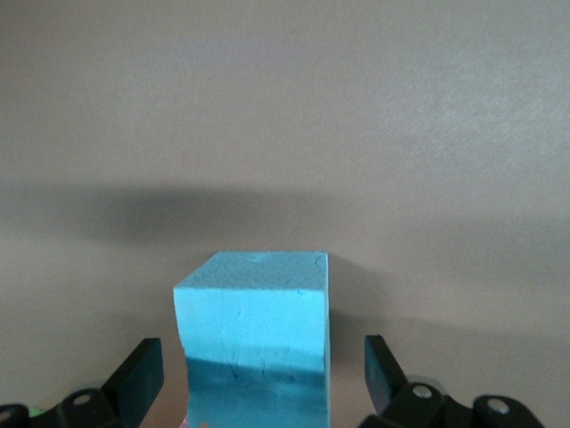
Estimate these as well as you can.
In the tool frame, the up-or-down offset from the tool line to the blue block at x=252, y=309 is 29 millimetres up.
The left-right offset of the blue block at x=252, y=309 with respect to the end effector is 2 millimetres to the left.
